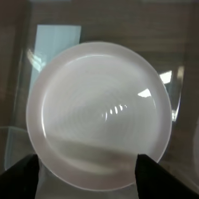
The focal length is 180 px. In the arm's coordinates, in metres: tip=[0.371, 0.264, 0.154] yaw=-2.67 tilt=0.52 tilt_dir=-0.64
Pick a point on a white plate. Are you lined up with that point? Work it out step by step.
White plate: at (99, 113)
Spot straight below the gripper: (111, 128)
Gap right in the picture ≈ -0.017 m
Gap up in the picture ≈ 0.020 m
Picture right, in the arm's axes = (cos(yaw), sin(yaw)) = (cos(-2.67), sin(-2.67)) = (-0.891, -0.454)
Picture up, in the arm's axes = (-sin(yaw), cos(yaw)) = (0.454, -0.891)
Move = gap right × picture right + gap up × picture up = -0.017 × (-0.891, -0.454) + 0.020 × (0.454, -0.891) = (0.024, -0.010) m
Target = tip + move = (0.371, 0.264) + (0.024, -0.010) = (0.395, 0.254) m
Distance to move = √(0.024² + (-0.010)²) = 0.026 m
Lined up (within 0.02 m)? 0.026 ≥ 0.02, so no
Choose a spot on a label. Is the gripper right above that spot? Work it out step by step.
Label: at (55, 39)
Spot straight below the gripper: (111, 128)
Gap right in the picture ≈ -0.089 m
Gap up in the picture ≈ 0.133 m
Picture right, in the arm's axes = (cos(yaw), sin(yaw)) = (cos(-2.67), sin(-2.67)) = (-0.891, -0.454)
Picture up, in the arm's axes = (-sin(yaw), cos(yaw)) = (0.454, -0.891)
Move = gap right × picture right + gap up × picture up = -0.089 × (-0.891, -0.454) + 0.133 × (0.454, -0.891) = (0.140, -0.078) m
Target = tip + move = (0.371, 0.264) + (0.140, -0.078) = (0.511, 0.186) m
Distance to move = √(0.140² + (-0.078)²) = 0.160 m
Lined up (within 0.02 m)? 0.160 ≥ 0.02, so no
